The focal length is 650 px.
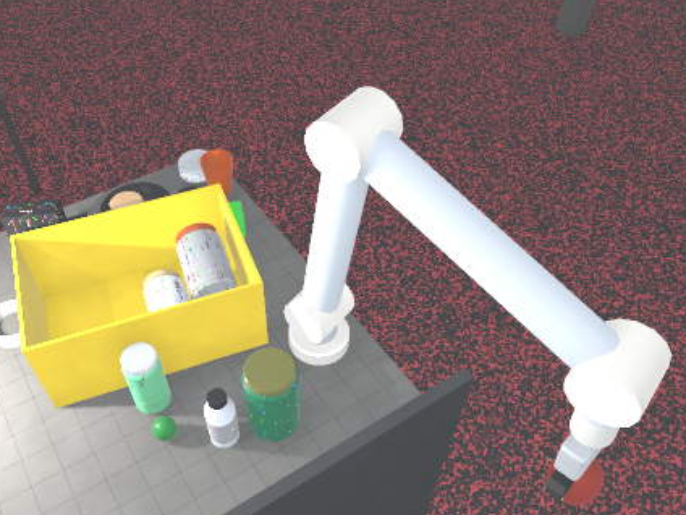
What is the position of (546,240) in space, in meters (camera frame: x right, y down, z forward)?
(0.729, -0.060, 2.415)

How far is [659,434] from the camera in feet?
6.252

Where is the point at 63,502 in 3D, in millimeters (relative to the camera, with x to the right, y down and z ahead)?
(-427, 375, 951)

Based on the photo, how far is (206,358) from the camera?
1.126 m

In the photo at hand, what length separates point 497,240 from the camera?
750mm

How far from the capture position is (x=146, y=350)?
986mm

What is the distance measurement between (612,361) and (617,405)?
49 mm

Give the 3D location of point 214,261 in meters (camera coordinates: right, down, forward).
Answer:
(-0.228, 0.007, 1.130)

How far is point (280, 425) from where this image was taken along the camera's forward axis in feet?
3.268

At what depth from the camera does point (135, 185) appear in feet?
4.583

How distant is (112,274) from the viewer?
1.243m

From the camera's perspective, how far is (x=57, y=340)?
949mm

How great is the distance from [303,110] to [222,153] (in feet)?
5.146

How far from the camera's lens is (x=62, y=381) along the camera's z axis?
1015 millimetres

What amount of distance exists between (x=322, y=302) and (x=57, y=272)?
0.530 m

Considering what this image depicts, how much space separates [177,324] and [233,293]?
105 mm

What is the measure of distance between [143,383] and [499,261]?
22.54 inches
